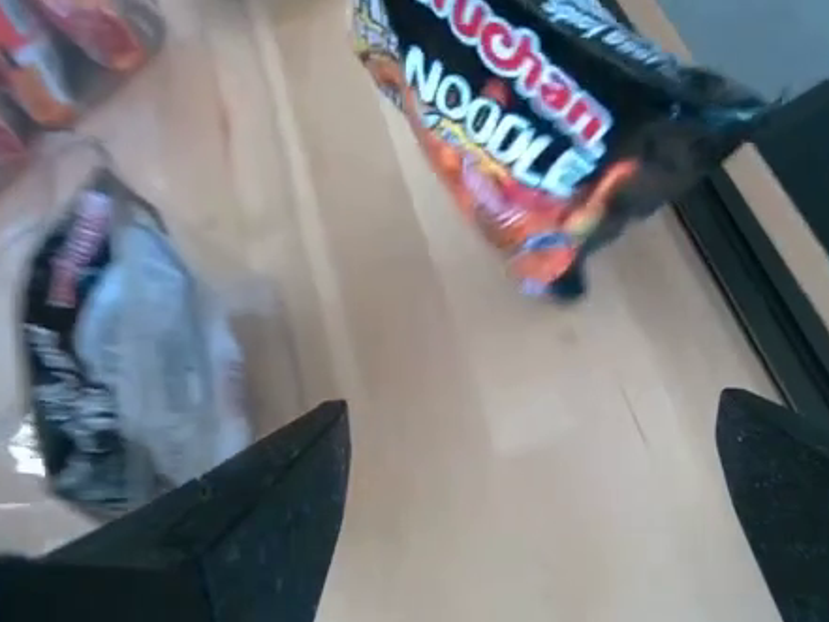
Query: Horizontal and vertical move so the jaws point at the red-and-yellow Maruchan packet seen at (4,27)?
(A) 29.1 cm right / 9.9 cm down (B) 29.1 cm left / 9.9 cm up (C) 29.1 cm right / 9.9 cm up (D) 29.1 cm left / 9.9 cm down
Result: B
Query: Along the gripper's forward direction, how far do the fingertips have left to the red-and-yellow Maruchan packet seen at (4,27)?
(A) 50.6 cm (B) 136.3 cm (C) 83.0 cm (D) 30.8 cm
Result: D
